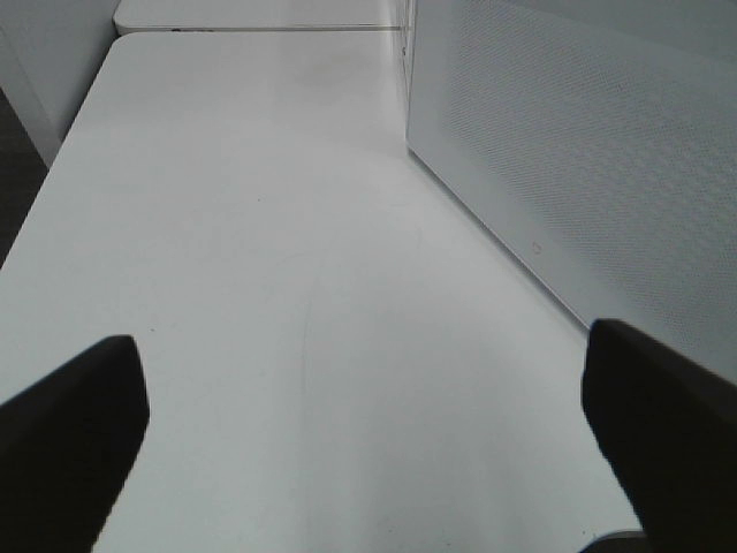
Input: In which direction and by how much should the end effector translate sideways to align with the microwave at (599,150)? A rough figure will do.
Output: Right 0.14m
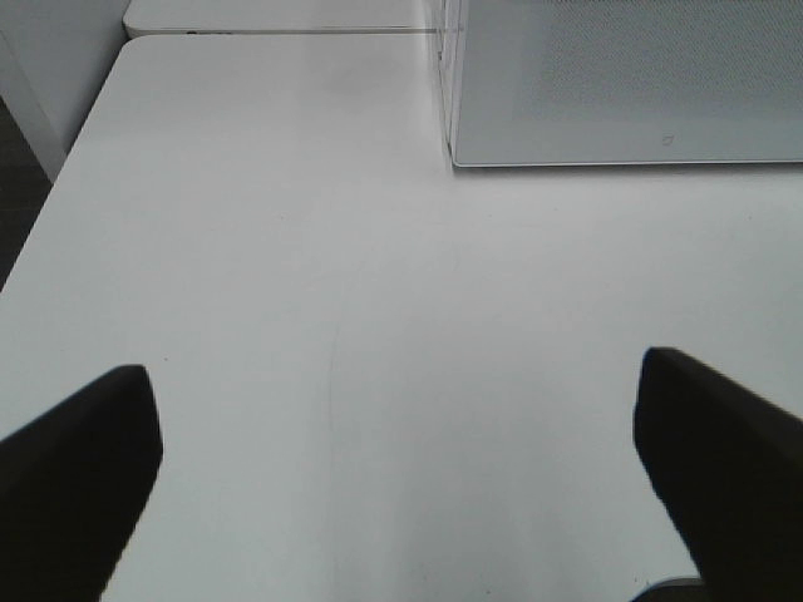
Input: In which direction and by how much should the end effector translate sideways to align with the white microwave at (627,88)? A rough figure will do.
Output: Right 0.18m
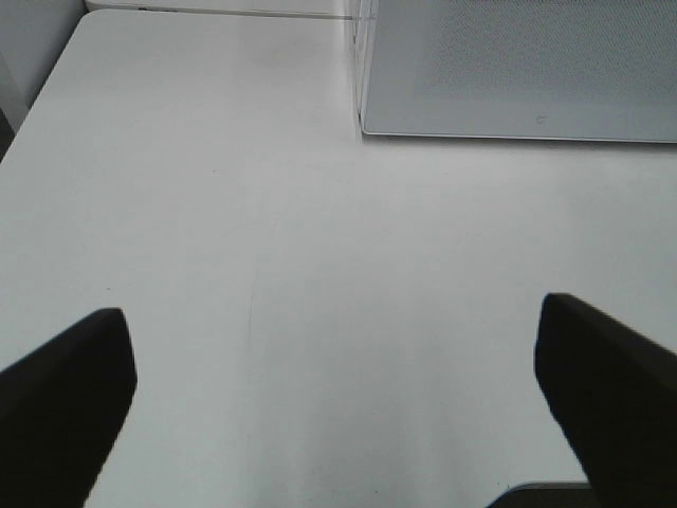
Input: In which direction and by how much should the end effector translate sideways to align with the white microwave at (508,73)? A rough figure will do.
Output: Right 0.16m
